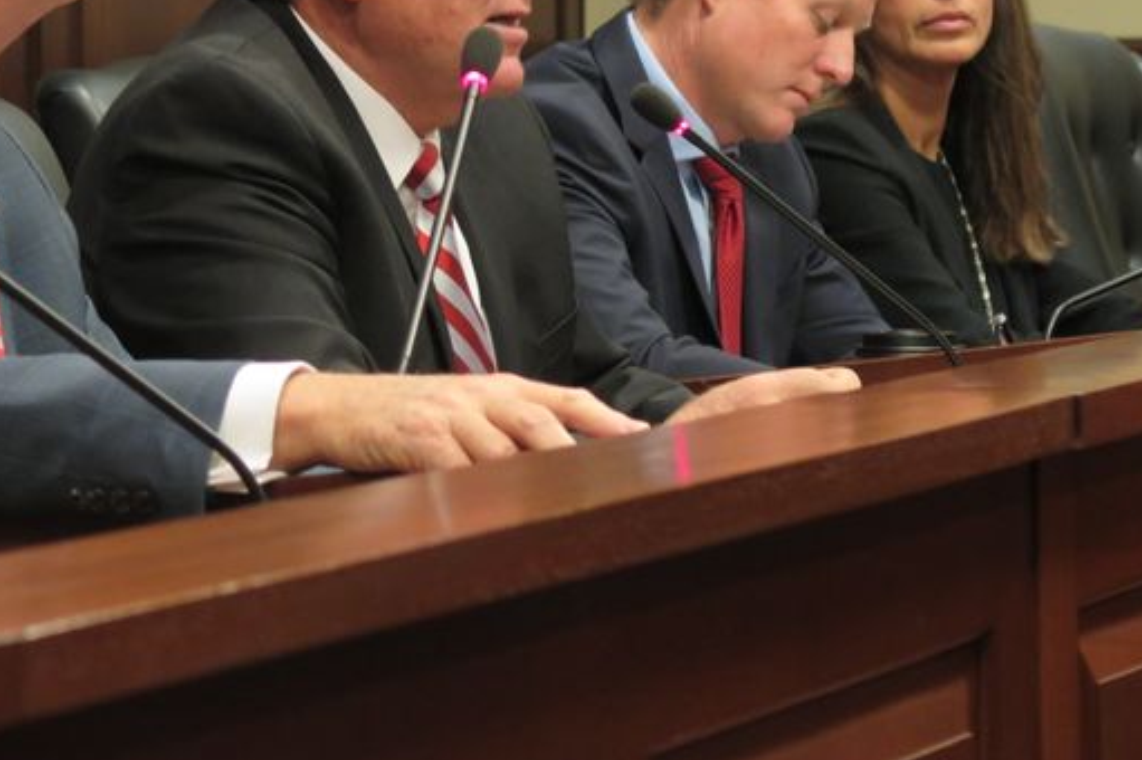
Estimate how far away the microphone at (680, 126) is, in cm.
511.7
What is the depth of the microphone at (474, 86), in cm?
494.6
